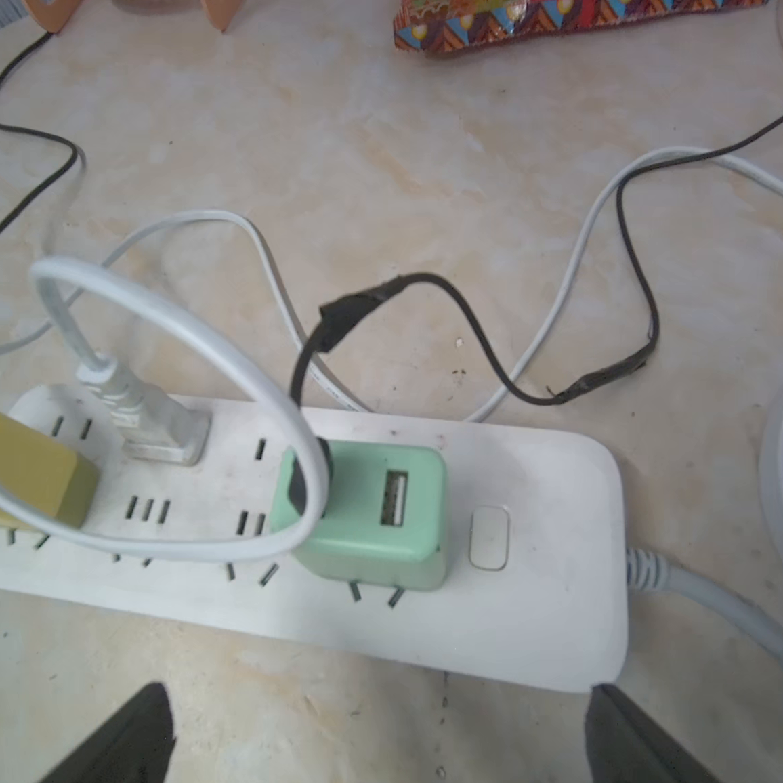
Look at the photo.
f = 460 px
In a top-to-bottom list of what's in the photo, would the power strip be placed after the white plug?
Yes.
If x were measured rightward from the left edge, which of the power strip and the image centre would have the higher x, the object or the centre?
The object.
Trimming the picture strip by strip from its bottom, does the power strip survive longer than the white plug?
No.
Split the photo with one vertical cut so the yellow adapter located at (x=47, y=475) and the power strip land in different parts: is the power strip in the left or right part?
Right.
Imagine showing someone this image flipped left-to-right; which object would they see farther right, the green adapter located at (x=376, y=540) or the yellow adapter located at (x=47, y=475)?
The yellow adapter.
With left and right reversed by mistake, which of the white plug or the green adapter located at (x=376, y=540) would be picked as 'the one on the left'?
The green adapter.
